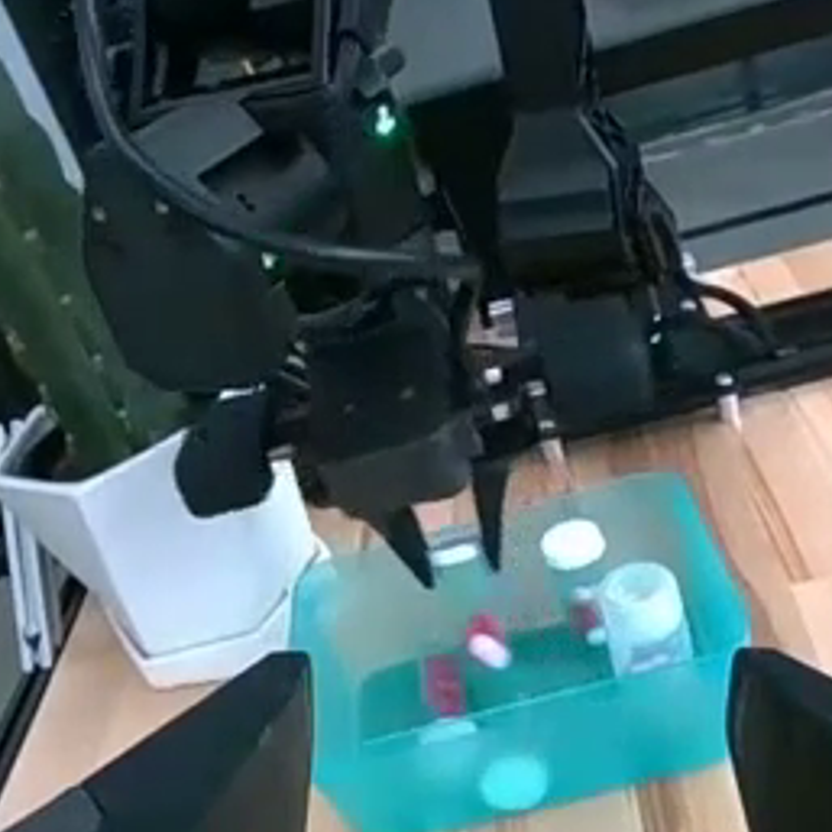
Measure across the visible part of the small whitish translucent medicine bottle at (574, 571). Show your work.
Actual span: about 5.2 cm
Edges: (574, 519), (574, 629)
Span in pixels = 629 - 519 = 110 px
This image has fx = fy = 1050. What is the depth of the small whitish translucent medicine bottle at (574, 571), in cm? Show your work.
Depth = focal length * actual span / span in pixels = 1050 * 5.2 / 110 = 49.6 cm
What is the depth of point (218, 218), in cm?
29.5
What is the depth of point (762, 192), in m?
2.86
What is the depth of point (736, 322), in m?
0.65
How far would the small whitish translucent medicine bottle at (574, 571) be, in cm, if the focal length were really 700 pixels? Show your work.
Depth = focal length * actual span / span in pixels = 700 * 5.2 / 110 = 33.1 cm
